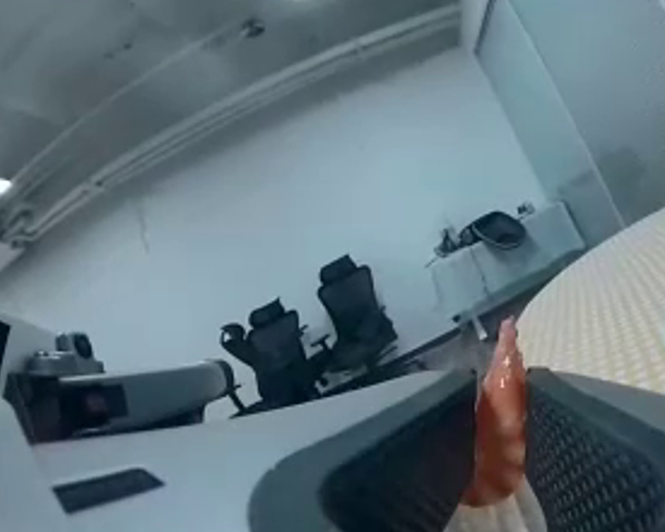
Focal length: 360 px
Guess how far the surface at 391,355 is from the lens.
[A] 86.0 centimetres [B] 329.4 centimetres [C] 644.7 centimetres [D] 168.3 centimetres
[B]

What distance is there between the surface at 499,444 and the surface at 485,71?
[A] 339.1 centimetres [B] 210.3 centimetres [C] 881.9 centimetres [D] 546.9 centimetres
[A]

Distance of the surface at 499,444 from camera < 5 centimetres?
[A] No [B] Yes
[A]

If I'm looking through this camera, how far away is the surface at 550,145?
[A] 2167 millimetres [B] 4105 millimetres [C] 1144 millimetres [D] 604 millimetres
[A]

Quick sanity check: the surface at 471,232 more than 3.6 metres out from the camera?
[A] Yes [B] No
[B]

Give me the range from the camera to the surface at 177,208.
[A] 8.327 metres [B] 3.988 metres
[B]

